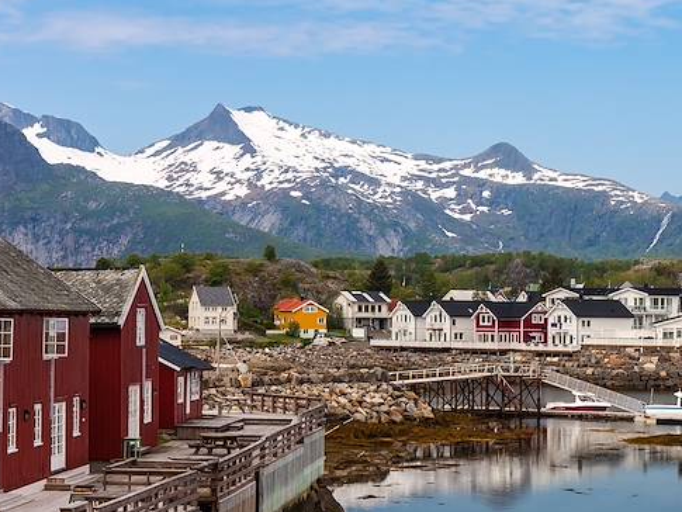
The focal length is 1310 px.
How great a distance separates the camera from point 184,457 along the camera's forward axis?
36902 mm

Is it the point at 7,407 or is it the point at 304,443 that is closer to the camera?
the point at 7,407

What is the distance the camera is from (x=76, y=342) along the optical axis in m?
35.1

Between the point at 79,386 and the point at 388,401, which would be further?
the point at 388,401

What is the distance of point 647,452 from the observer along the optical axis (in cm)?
6548

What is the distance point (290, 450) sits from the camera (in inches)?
1489

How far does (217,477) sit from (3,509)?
4599 millimetres

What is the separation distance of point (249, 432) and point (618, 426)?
40058mm

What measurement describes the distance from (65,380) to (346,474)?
23328mm

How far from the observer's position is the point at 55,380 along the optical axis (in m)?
33.5

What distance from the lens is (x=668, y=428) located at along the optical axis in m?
76.2

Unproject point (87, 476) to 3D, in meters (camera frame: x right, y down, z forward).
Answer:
(-6.63, 5.77, 34.68)

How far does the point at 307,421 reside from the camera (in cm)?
4175

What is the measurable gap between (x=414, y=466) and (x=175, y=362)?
17555 mm

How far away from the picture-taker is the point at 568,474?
5772cm

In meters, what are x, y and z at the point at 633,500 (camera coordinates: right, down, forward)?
(11.49, 9.59, 51.16)

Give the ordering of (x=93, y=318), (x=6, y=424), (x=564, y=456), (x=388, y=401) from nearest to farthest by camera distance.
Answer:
(x=6, y=424) → (x=93, y=318) → (x=564, y=456) → (x=388, y=401)

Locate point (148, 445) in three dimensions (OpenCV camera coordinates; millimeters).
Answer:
(-5992, 5890, 41124)

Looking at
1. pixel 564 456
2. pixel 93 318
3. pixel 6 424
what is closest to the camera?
pixel 6 424

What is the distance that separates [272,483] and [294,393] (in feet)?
138

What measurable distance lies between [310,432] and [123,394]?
21.4ft

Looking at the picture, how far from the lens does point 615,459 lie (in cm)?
6281

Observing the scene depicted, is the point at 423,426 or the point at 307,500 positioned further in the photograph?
the point at 423,426
